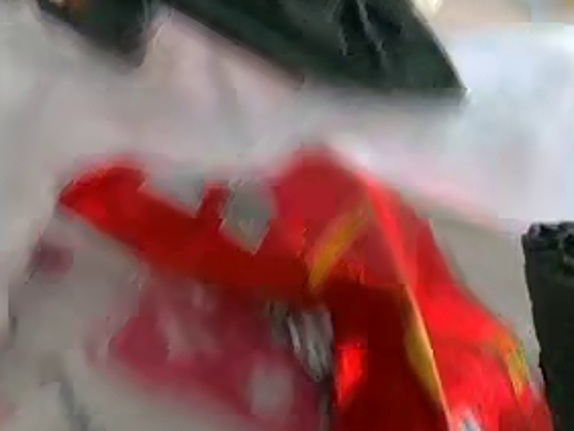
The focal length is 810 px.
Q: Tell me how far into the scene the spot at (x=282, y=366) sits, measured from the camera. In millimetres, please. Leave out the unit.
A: 249
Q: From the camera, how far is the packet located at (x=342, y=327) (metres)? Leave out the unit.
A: 0.247
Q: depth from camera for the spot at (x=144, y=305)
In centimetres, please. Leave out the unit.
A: 24.8
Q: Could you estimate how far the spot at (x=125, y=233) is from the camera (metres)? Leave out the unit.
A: 0.246
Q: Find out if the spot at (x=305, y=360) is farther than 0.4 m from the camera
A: No
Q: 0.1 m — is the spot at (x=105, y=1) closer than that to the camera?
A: No
